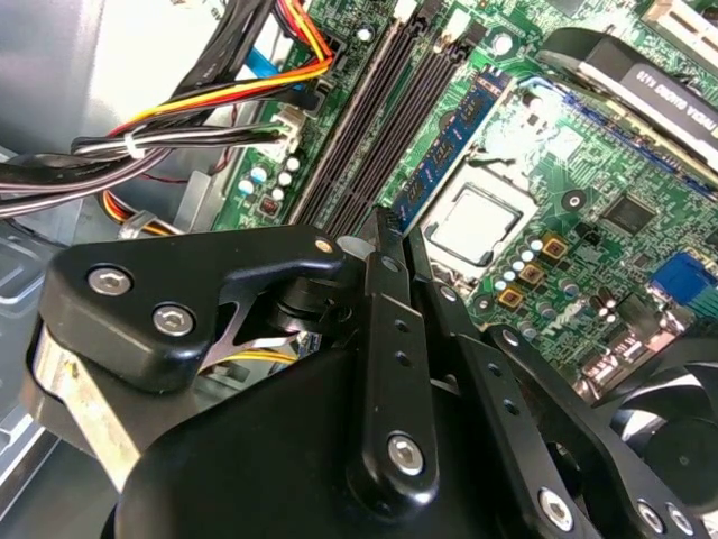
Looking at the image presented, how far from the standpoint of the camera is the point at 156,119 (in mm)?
163

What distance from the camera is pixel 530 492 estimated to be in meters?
0.07

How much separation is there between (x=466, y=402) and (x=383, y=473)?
3.5 centimetres

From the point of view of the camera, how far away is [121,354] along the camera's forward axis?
6.8cm

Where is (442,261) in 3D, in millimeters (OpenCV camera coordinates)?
(46, -3, 242)

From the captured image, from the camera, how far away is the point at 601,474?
90mm

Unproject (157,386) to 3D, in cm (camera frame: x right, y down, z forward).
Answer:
(-3.2, 1.9, 7.1)

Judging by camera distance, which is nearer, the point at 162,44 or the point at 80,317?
the point at 80,317

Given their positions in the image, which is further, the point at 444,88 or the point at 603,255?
the point at 603,255

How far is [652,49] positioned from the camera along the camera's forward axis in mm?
187

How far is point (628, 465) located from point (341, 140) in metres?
0.17

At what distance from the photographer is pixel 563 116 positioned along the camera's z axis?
20.4 centimetres

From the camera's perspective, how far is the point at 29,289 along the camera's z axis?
0.23m

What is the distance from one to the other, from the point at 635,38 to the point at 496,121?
6.4cm

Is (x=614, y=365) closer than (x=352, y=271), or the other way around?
(x=352, y=271)

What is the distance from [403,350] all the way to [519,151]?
0.527ft

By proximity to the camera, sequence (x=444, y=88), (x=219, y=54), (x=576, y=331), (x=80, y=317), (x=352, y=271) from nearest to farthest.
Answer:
1. (x=80, y=317)
2. (x=352, y=271)
3. (x=219, y=54)
4. (x=444, y=88)
5. (x=576, y=331)

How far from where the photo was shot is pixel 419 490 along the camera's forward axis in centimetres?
6.1

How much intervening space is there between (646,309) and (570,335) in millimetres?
43

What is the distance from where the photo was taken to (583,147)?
0.21 m

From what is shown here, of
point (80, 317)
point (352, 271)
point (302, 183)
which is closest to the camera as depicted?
point (80, 317)

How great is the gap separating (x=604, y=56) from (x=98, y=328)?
148 millimetres

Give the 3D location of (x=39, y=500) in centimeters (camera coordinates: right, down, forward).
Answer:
(-14.9, 11.0, 20.7)
